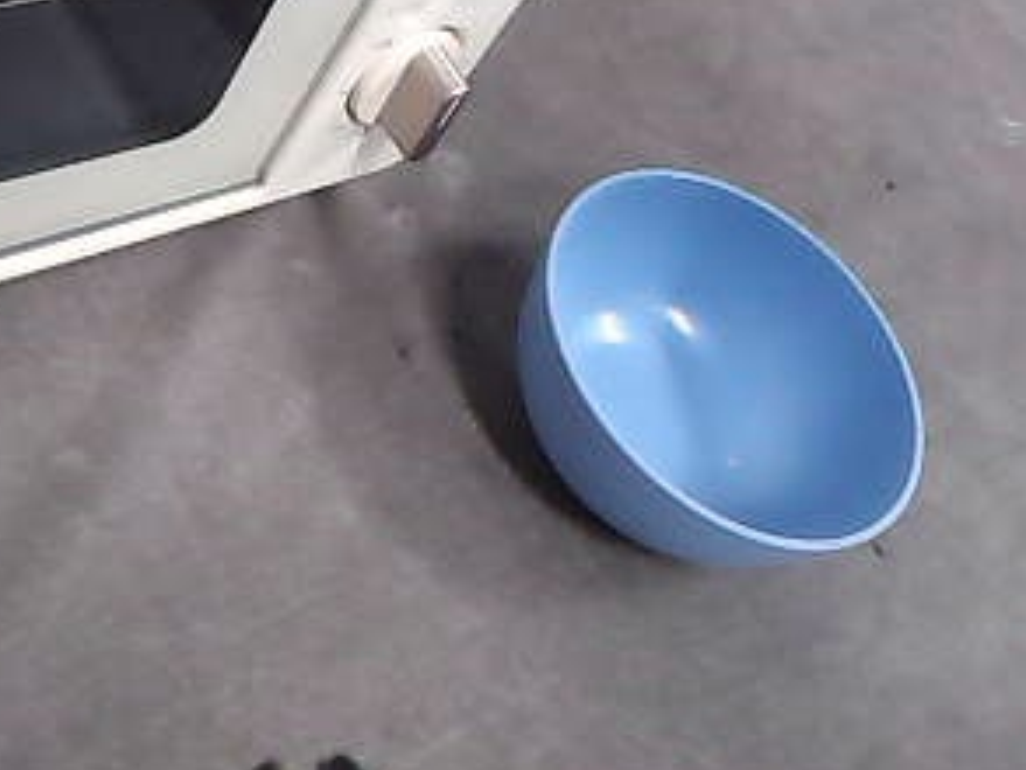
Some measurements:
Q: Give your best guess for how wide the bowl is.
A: roughly 0.13 m
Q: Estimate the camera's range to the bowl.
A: Somewhere near 0.54 m.
